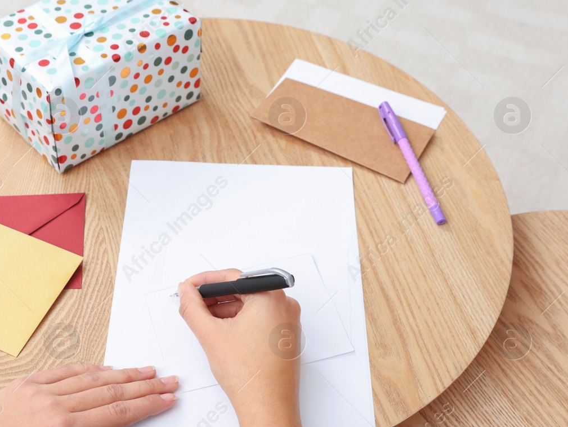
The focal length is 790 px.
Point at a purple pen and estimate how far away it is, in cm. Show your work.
Position in the image: (411, 161)
Edges: (381, 102), (443, 224)
Apparent span = √((443 - 381)² + (224 - 102)²) = 137 px
Real span ≈ 13.1 cm
Depth = focal length × real span / apparent span = 790 × 13.1 / 137 = 75.5 cm
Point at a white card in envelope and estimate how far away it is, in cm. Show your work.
Position in the image: (311, 324)
Edges: (160, 342), (345, 300)
Apparent span = √((345 - 160)² + (342 - 300)²) = 190 px
Real span ≈ 16.1 cm
Depth = focal length × real span / apparent span = 790 × 16.1 / 190 = 66.9 cm
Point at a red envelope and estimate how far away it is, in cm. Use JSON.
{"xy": [30, 218], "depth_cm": 73.0}
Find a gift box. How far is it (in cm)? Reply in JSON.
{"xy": [92, 65], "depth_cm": 69.5}
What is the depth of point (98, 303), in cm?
68.5
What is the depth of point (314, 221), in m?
0.72
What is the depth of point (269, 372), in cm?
61.5
